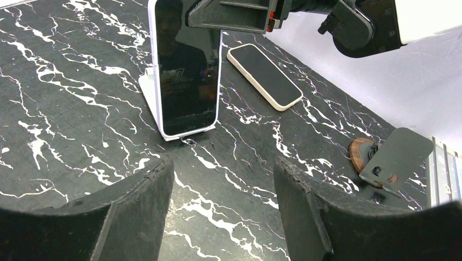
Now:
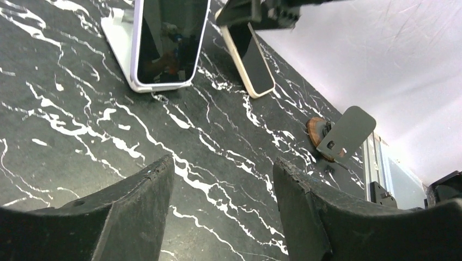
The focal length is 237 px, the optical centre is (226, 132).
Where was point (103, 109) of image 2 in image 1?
[139, 159]
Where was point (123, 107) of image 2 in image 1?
[156, 155]
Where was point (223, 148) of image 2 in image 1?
[249, 184]
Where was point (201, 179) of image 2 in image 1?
[225, 218]
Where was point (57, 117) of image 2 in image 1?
[103, 171]
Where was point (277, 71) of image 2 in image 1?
[314, 92]
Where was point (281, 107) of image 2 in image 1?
[317, 132]
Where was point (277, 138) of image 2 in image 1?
[310, 168]
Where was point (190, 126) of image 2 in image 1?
[216, 166]
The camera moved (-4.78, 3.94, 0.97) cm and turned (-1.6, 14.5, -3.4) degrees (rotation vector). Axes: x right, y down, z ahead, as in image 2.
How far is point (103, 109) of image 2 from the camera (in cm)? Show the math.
In image 1: (139, 159)
Lens distortion: small
Without the rotation = (139, 159) rotated by (1.6, -14.5, 3.4) degrees = (61, 148)
Parallax in x = 61 − 103 = -42 px
Pixels from centre = 61 − 226 = -165 px
Depth = (focal length × move right − pixels from centre × move ahead) ÷ parallax = (237 × (-4.78) − (-165) × 0.97) ÷ (-42) = (-1132.86 − (-160.05)) ÷ (-42) = -972.81 ÷ (-42) = 23.2 cm
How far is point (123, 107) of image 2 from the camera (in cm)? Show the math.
In image 1: (156, 155)
Lens distortion: small
Without the rotation = (156, 155) rotated by (1.6, -14.5, 3.4) degrees = (83, 144)
Parallax in x = 83 − 123 = -40 px
Pixels from centre = 83 − 226 = -143 px
Depth = (focal length × move right − pixels from centre × move ahead) ÷ parallax = (237 × (-4.78) − (-143) × 0.97) ÷ (-40) = (-1132.86 − (-138.71)) ÷ (-40) = -994.15 ÷ (-40) = 24.9 cm
